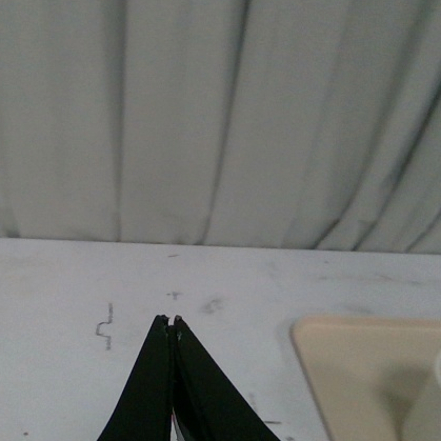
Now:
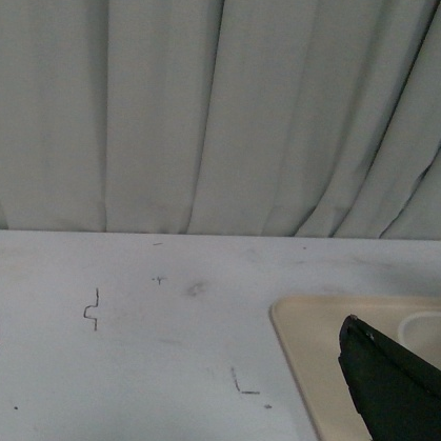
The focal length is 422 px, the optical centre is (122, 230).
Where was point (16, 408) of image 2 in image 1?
[26, 434]
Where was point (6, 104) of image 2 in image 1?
[19, 112]
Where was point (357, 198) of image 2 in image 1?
[384, 211]
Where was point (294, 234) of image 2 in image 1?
[315, 247]
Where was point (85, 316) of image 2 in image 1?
[98, 333]
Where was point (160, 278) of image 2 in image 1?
[176, 293]
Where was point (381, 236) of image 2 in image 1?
[408, 250]
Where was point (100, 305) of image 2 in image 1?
[113, 322]
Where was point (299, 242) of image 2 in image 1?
[321, 256]
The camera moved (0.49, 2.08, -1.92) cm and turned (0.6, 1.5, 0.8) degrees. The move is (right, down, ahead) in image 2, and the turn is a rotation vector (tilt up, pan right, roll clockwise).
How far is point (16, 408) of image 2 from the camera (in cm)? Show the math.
Same point in image 1: (26, 434)
Lens distortion: small
Without the rotation = (26, 434) rotated by (-0.6, -1.5, -0.8) degrees = (17, 442)
Shift in y = 442 - 408 = 34 px
Pixels from centre = 442 - 230 = 212 px
Depth = (focal length * move down - pixels from centre * move ahead) / shift = (422 * 2.08 - 212 * (-1.92)) / 34 = (877.76 - (-407.04)) / 34 = 1284.8 / 34 = 37.8 cm
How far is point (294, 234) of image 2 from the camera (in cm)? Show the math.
Same point in image 1: (315, 247)
Lens distortion: small
Without the rotation = (315, 247) rotated by (-0.6, -1.5, -0.8) degrees = (302, 249)
Shift in y = 249 - 234 = 15 px
Pixels from centre = 249 - 230 = 19 px
Depth = (focal length * move down - pixels from centre * move ahead) / shift = (422 * 2.08 - 19 * (-1.92)) / 15 = (877.76 - (-36.48)) / 15 = 914.24 / 15 = 60.9 cm
